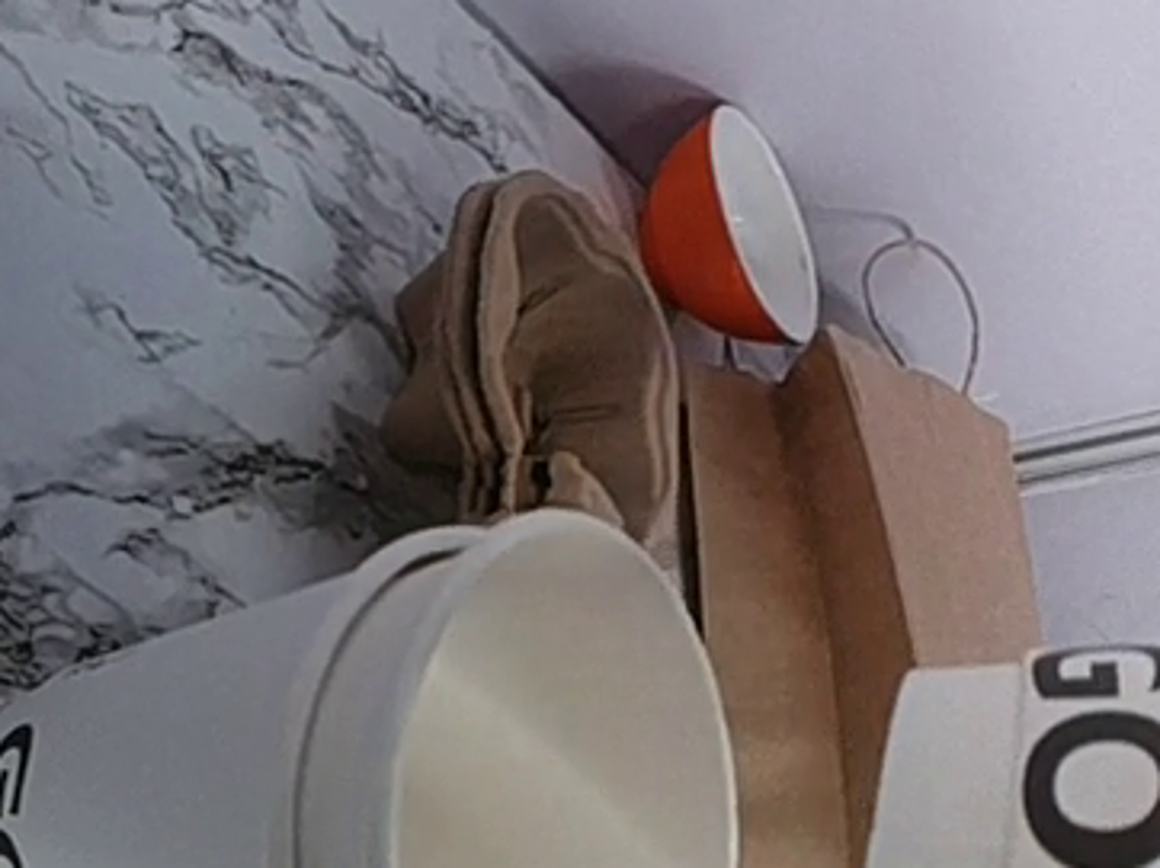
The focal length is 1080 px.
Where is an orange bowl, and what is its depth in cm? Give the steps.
Location: (719, 235)
Edge pixels: (689, 137), (757, 341)
Size in the image = sqrt((757 - 689)^2 + (341 - 137)^2) = 215 px
Physical size: about 9.5 cm
Depth = focal length * physical size / size in the image = 1080 * 9.5 / 215 = 47.7 cm
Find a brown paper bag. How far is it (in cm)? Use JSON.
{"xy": [857, 549], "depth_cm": 41.7}
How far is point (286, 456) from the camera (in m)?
0.287
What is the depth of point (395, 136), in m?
0.353
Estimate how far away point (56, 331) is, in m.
0.236
